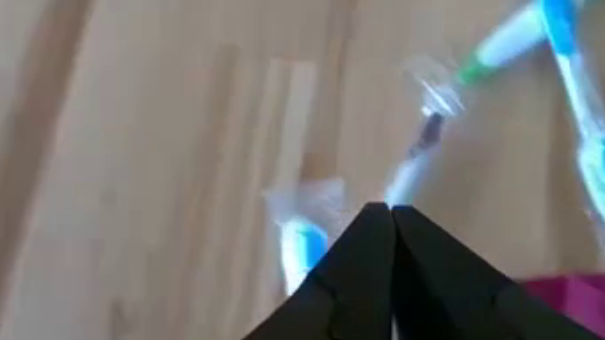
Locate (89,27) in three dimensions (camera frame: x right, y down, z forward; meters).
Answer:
(-0.080, -0.054, 0.219)

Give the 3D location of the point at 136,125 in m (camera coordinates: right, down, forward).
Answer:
(-0.061, -0.016, 0.214)

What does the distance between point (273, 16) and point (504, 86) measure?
97 mm

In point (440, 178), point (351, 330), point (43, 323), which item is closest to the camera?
point (351, 330)

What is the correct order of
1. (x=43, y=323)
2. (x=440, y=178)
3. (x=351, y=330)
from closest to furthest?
(x=351, y=330) < (x=43, y=323) < (x=440, y=178)

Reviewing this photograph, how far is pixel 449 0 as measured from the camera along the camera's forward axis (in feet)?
0.767

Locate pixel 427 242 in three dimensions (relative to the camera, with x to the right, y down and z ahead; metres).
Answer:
(0.019, 0.011, 0.086)

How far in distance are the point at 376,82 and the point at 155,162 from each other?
8.9 centimetres

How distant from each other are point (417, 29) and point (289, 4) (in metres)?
0.053

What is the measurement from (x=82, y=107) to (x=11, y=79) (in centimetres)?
2.8

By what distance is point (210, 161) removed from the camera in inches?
8.41

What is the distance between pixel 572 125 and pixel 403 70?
7.3cm

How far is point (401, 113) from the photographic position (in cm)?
22.3

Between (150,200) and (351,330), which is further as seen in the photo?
(150,200)

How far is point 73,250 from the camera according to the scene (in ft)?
0.670

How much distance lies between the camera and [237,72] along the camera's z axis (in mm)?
221

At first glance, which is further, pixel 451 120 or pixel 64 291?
pixel 451 120

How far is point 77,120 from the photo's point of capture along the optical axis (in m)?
0.212

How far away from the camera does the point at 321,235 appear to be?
7.43 inches

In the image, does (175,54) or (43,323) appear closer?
(43,323)

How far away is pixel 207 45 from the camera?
8.73 inches

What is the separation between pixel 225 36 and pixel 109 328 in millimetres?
113

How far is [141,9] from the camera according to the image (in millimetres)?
222
